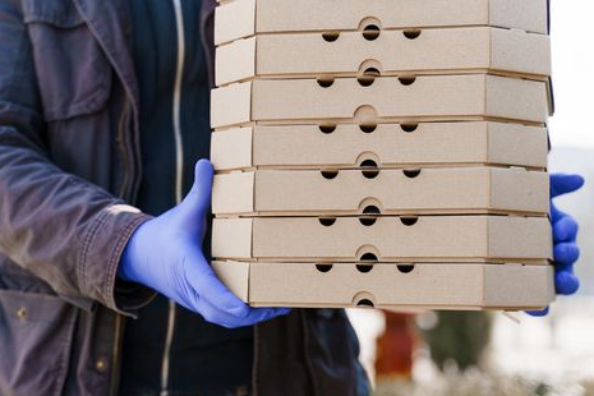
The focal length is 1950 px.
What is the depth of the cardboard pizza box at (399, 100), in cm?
171.7
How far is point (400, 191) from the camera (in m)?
1.713
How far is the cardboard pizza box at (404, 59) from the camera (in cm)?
171.8
